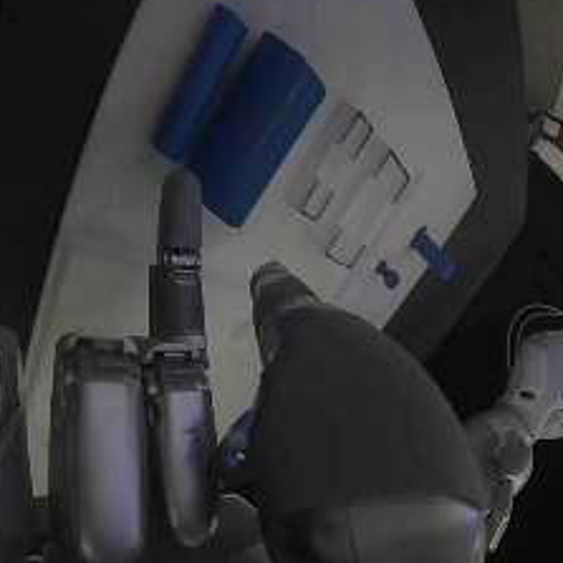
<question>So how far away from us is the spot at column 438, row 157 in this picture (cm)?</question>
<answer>28 cm, roughly.</answer>
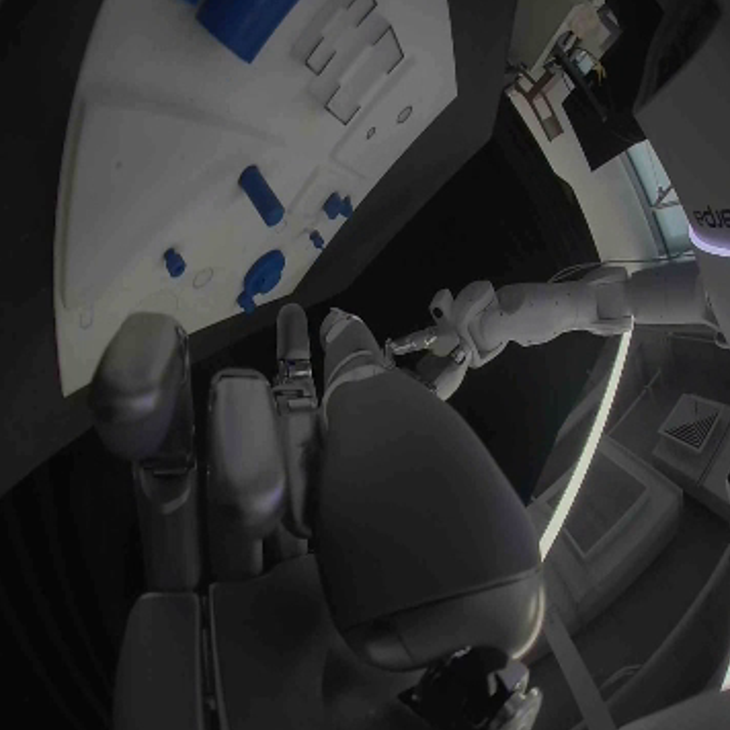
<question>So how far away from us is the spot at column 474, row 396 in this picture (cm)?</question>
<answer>110 cm, roughly.</answer>
